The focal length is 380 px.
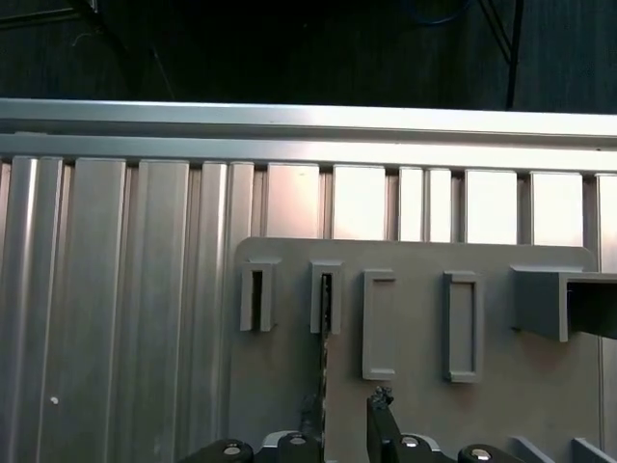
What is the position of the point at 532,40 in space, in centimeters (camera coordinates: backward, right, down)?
(-101.8, 60.8, -52.7)

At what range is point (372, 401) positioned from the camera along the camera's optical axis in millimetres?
154

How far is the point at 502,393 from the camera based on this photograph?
215mm

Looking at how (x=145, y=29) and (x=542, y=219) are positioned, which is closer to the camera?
(x=542, y=219)

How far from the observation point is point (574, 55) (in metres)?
1.015

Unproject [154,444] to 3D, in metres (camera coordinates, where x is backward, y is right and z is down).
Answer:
(-0.221, -0.089, 0.121)

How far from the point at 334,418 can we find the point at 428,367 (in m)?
0.061

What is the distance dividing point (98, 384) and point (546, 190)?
290 millimetres

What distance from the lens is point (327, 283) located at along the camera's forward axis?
0.203 m

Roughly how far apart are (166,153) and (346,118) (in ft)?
0.362

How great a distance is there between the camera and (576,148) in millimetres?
232

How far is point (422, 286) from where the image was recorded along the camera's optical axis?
0.218m

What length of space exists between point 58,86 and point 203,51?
1.384 feet

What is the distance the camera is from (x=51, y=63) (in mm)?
1065

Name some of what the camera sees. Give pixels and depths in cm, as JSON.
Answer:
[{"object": "slatted table", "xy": [115, 290], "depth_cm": 22.5}, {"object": "memory stick", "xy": [326, 317], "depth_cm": 20.1}, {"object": "grey holder plate", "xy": [415, 410], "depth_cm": 21.5}]

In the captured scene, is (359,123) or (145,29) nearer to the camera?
(359,123)

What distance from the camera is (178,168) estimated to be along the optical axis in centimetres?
23.0
